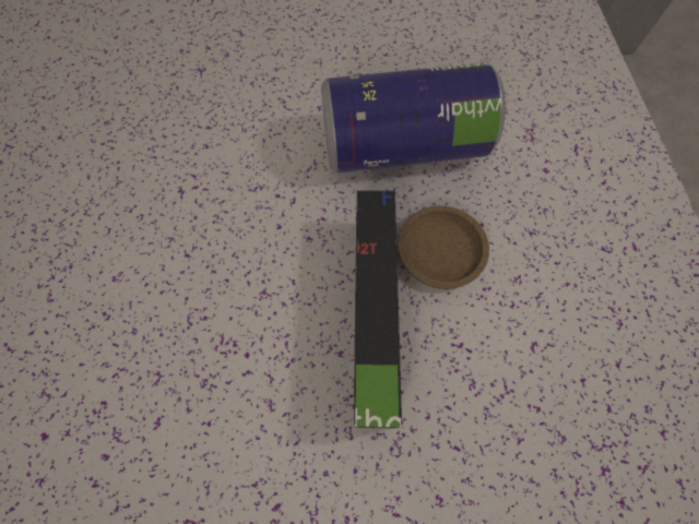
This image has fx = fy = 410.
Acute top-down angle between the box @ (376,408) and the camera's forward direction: 2°
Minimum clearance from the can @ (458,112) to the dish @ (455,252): 33 mm
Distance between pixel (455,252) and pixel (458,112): 95 mm
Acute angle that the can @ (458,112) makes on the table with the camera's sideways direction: 7°
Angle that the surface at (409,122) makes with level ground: 45°
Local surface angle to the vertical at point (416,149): 11°
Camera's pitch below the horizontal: 67°
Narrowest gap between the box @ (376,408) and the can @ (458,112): 31 mm
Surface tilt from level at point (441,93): 15°
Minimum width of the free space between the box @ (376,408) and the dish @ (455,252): 5 mm
